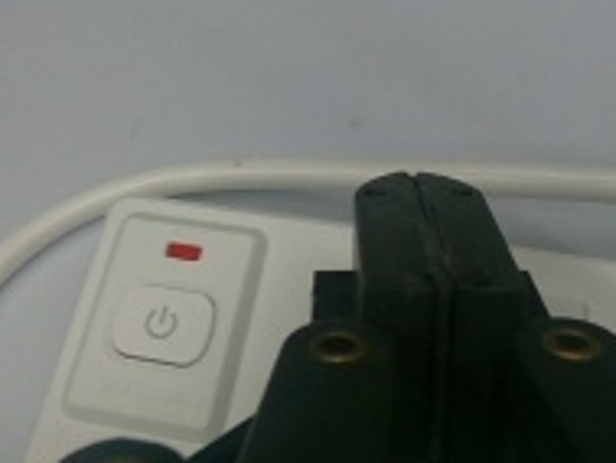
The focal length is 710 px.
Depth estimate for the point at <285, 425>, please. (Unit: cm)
approx. 6.4 cm
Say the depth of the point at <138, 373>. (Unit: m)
approx. 0.125 m
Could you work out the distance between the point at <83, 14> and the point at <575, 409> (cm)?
approx. 17.4 cm
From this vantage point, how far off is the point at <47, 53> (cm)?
approx. 19.1 cm
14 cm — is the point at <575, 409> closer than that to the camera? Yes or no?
yes
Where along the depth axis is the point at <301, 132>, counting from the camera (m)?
approx. 0.171 m
